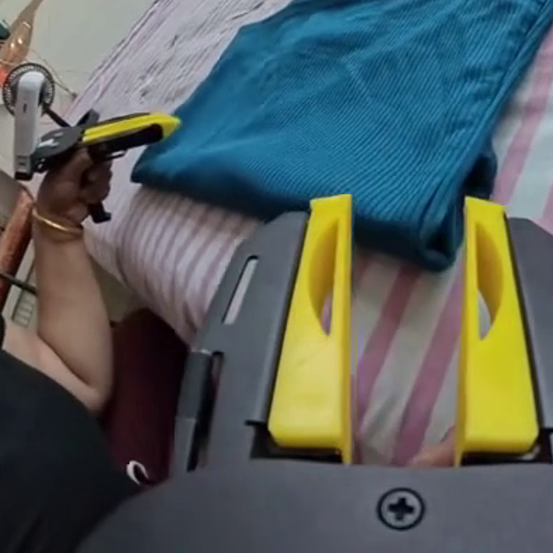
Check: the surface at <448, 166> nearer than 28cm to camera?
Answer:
Yes.
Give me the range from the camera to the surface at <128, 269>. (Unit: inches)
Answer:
24.5
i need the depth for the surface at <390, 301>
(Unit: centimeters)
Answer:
23.7
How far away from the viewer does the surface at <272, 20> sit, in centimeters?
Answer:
59.6
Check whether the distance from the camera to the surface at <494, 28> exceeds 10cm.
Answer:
Yes.
